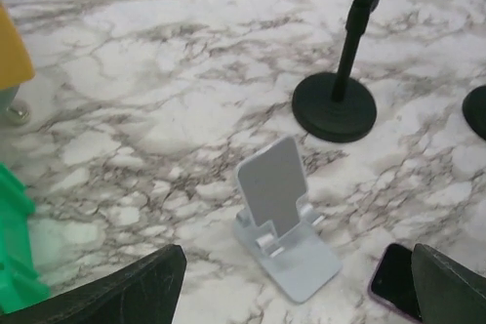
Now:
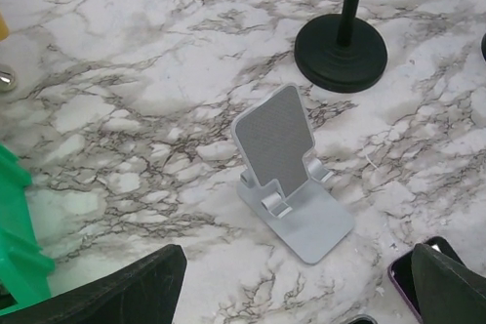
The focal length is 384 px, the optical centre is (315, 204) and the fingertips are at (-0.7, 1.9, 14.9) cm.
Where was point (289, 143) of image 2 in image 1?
[285, 188]
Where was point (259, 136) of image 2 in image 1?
[258, 180]
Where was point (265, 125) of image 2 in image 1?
[265, 171]
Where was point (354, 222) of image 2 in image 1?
[341, 264]
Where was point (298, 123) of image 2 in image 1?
[294, 170]
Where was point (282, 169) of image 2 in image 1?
[277, 211]
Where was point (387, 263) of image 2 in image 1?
[371, 304]
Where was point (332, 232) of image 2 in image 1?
[319, 273]
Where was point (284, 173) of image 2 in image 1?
[279, 215]
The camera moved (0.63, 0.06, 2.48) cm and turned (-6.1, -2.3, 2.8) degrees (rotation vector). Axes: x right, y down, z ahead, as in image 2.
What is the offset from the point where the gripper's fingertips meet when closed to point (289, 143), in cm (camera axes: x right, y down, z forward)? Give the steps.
In image 1: (285, 188)
Lens distortion: small
Without the rotation = (285, 188) rotated by (6.1, 2.3, -2.8) degrees = (298, 148)
Disparity in x = 298 - 289 = 9 px, too small to triangulate
Estimated depth ≈ 30.8 cm
Right of the camera = (x - centre x) × depth / focal length = (289 - 315) × 30.8 / 384 = -2.1 cm
Down from the camera = (y - centre y) × depth / focal length = (143 - 204) × 30.8 / 384 = -4.9 cm
From the fingertips = (right, down, depth) - fingertips = (-2.1, -4.9, 30.8) - (-0.7, 1.9, 14.9) = (-1.4, -6.8, 15.9) cm
Would the fingertips close on that exact spot? no
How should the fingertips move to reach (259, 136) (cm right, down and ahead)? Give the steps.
In image 1: (258, 180)
Lens distortion: small
Without the rotation = (258, 180) rotated by (6.1, 2.3, -2.8) degrees = (271, 141)
Disparity in x = 271 - 259 = 12 px
Pixels from centre = 271 - 315 = -44 px
Depth = (focal length × move right - pixels from centre × move ahead) / disparity = (384 × 0.63 - (-44) × 2.48) / 12 = (241.92 - (-109.12)) / 12 = 351.04 / 12 = 29.3 cm
Right of the camera = (x - centre x) × depth / focal length = (259 - 315) × 29.3 / 384 = -4.3 cm
Down from the camera = (y - centre y) × depth / focal length = (136 - 204) × 29.3 / 384 = -5.2 cm
From the fingertips = (right, down, depth) - fingertips = (-4.3, -5.2, 29.3) - (-0.7, 1.9, 14.9) = (-3.6, -7.1, 14.4) cm
Would the fingertips close on that exact spot? no
